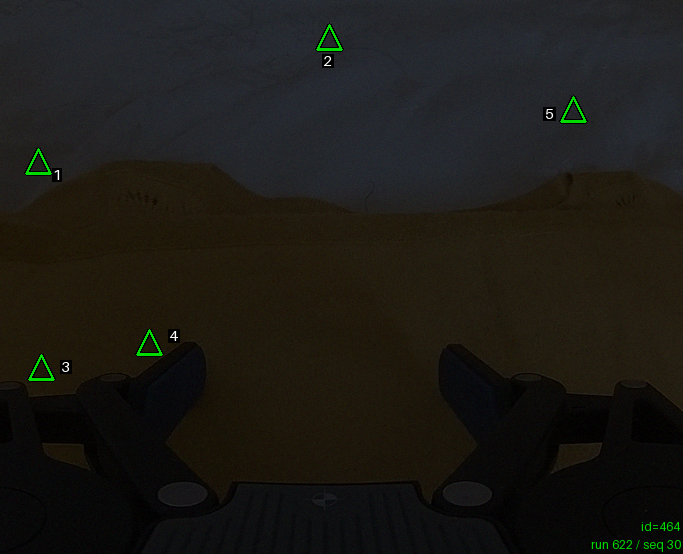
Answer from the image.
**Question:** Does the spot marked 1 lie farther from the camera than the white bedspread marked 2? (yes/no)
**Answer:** no

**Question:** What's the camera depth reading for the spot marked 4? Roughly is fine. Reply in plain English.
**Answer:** From the lens, the spot marked 4 is about 6 in away.

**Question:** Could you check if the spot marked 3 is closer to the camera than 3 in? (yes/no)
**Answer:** no

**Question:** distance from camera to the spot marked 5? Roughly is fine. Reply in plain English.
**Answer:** The spot marked 5 appears at a camera distance of 12 in.

